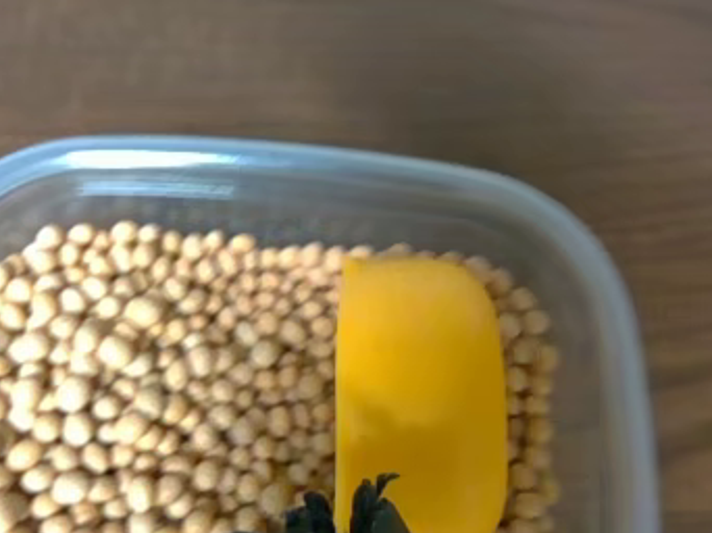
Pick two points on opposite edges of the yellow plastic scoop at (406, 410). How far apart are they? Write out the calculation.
True span ≈ 3.2 cm
Endpoints: (336, 410), (504, 410)
Span in pixels = 504 − 336 = 168 px
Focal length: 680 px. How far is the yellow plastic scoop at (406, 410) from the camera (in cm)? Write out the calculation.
Distance from the camera = focal length × true span / span in pixels = 680 × 3.2 / 168 = 13.0 cm
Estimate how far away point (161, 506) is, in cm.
15.3
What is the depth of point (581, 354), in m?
0.157
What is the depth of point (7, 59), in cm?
24.4
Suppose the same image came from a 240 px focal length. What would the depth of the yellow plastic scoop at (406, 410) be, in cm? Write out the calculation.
Distance from the camera = focal length × true span / span in pixels = 240 × 3.2 / 168 = 4.6 cm
